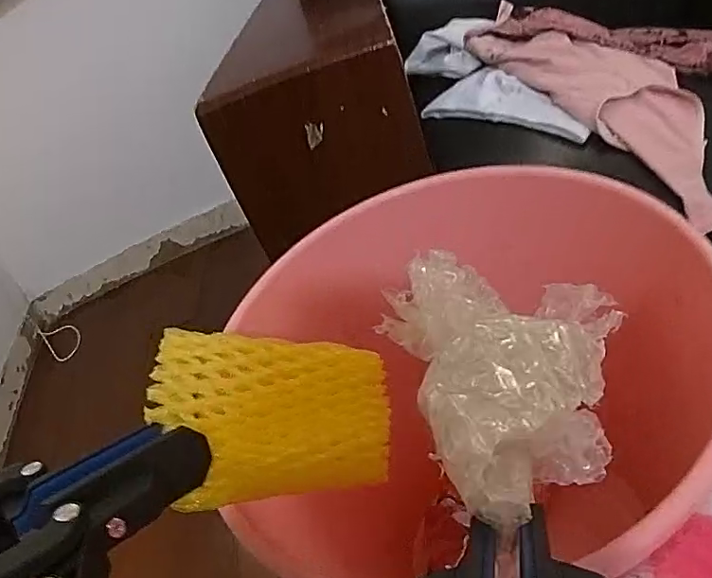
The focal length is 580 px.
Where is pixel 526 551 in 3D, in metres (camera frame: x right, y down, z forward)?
(0.030, 0.048, 0.095)

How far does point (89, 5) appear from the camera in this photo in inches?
42.09

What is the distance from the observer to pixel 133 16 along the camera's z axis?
1.10 meters

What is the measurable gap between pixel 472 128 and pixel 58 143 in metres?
1.08

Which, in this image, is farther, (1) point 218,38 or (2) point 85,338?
(2) point 85,338

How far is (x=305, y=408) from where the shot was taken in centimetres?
17.9

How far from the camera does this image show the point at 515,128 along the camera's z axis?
2.047 ft

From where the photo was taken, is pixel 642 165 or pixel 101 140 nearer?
pixel 642 165

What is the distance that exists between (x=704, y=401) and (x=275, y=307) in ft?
0.66

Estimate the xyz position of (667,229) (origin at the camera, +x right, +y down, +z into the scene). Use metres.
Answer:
(0.132, -0.029, 0.226)

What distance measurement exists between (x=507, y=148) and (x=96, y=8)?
997 millimetres

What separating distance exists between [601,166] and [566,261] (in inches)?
12.05

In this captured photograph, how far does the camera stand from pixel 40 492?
135mm

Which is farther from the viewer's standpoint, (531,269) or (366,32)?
(366,32)

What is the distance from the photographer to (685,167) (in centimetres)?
51.4

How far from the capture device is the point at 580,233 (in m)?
0.28

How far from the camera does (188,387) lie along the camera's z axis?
0.578 ft

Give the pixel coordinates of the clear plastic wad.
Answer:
[510, 385]
